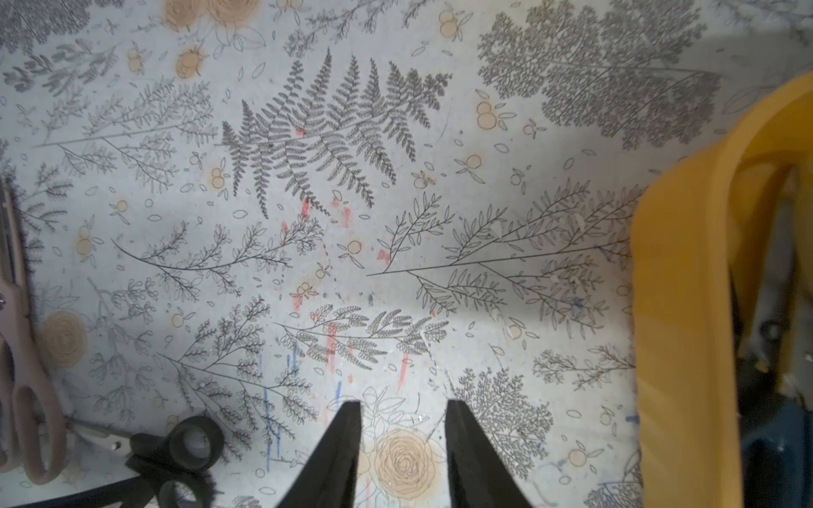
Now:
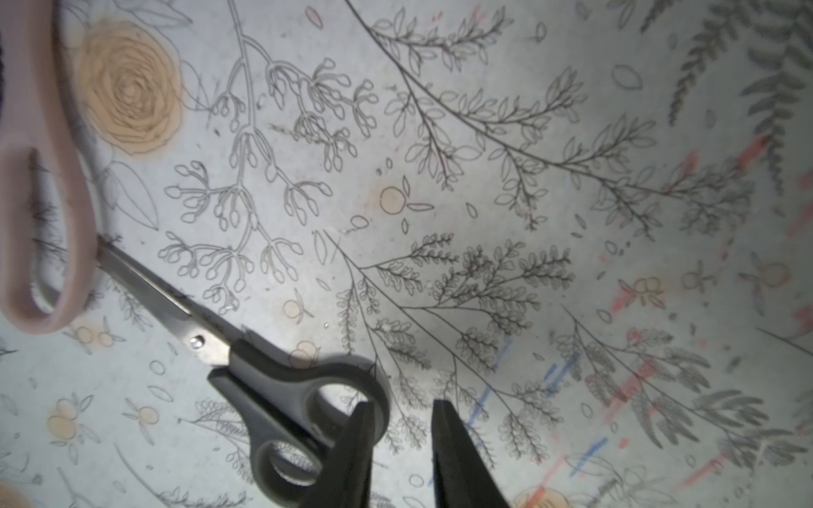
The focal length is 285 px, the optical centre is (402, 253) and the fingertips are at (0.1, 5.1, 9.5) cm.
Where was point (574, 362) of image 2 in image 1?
[296, 347]
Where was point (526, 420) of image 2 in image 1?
[293, 396]
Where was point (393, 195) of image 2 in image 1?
[177, 318]
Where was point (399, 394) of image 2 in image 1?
[225, 419]
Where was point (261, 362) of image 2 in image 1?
[151, 440]
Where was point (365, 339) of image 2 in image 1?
[196, 397]
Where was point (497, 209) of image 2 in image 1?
[220, 296]
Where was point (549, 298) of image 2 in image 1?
[265, 322]
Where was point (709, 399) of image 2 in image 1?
[374, 325]
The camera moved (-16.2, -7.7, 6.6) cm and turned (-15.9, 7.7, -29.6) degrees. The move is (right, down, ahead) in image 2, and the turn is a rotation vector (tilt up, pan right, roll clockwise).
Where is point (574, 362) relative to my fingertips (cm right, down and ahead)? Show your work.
In image 1: (296, 347)
Lens distortion: small
Without the rotation = (296, 347) rotated by (15.9, -7.7, 29.6) degrees = (240, 195)
Parallax in x = 240 - 574 = -334 px
Pixels from centre = 240 - 402 = -162 px
Depth = (focal length * move right - pixels from centre * move ahead) / parallax = (285 * (-16.2) - (-162) * 6.6) / (-334) = (-4617 - (-1069.2)) / (-334) = -3547.8 / (-334) = 10.6 cm
Right of the camera ~ 6.4 cm
Down from the camera ~ 3.8 cm
From the fingertips = (right, down, depth) - fingertips = (6.4, 3.8, 10.6) - (0.1, 5.1, 9.5) = (6.3, -1.3, 1.1) cm
Between the fingers? no
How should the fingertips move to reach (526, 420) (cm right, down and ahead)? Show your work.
In image 1: (293, 396)
Lens distortion: small
Without the rotation = (293, 396) rotated by (15.9, -7.7, 29.6) degrees = (218, 237)
Parallax in x = 218 - 526 = -308 px
Pixels from centre = 218 - 402 = -184 px
Depth = (focal length * move right - pixels from centre * move ahead) / parallax = (285 * (-16.2) - (-184) * 6.6) / (-308) = (-4617 - (-1214.4)) / (-308) = -3402.6 / (-308) = 11.0 cm
Right of the camera ~ 4.8 cm
Down from the camera ~ 6.0 cm
From the fingertips = (right, down, depth) - fingertips = (4.8, 6.0, 11.0) - (0.1, 5.1, 9.5) = (4.7, 0.9, 1.5) cm
Between the fingers? maybe
